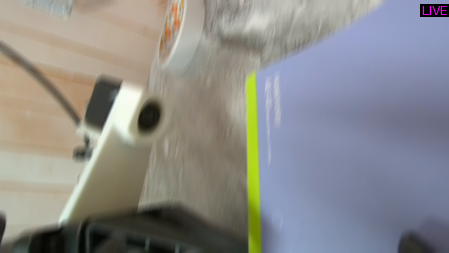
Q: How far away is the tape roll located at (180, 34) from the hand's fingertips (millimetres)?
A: Something like 260 millimeters.
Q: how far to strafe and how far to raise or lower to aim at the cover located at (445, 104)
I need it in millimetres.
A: Shift it 62 millimeters to the right and 40 millimeters up.
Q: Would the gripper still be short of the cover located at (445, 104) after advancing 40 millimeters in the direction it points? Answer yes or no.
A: No
